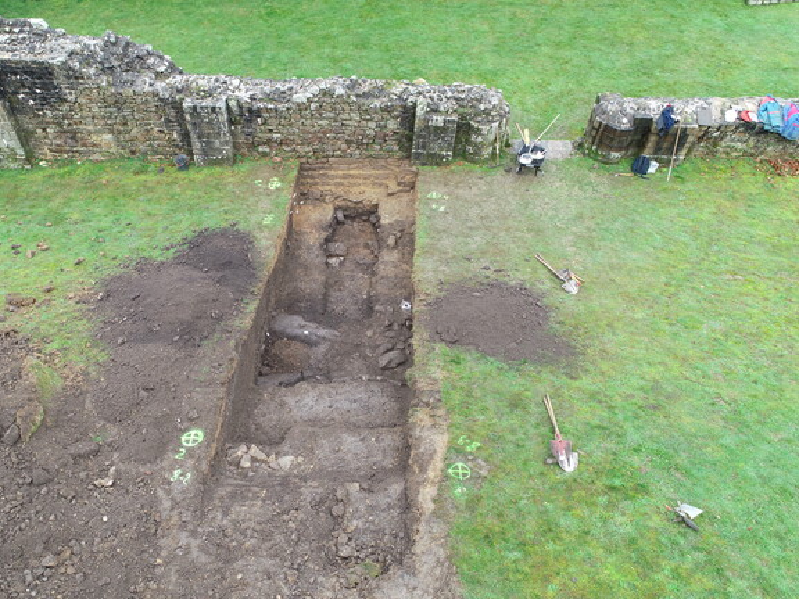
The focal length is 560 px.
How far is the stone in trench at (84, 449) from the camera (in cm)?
633.2
